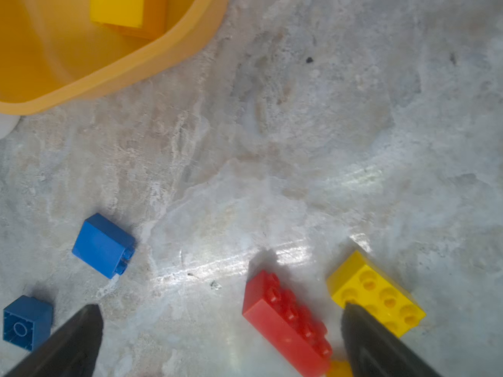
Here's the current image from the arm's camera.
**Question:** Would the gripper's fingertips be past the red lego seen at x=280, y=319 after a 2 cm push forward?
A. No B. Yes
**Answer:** A. No

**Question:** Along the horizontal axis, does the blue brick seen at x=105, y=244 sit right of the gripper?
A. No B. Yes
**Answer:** A. No

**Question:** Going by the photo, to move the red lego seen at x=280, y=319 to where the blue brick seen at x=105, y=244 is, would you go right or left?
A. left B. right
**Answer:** A. left

